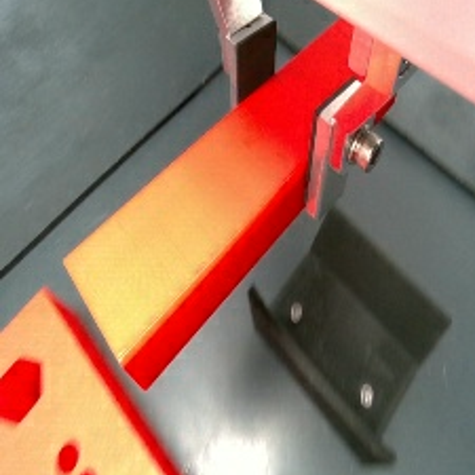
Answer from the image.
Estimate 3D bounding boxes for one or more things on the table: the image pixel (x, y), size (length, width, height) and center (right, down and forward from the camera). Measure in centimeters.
black metal bracket: [347, 324]; [11.6, 10.7, 6.5]; [8.8, 4.9, 25.9] cm

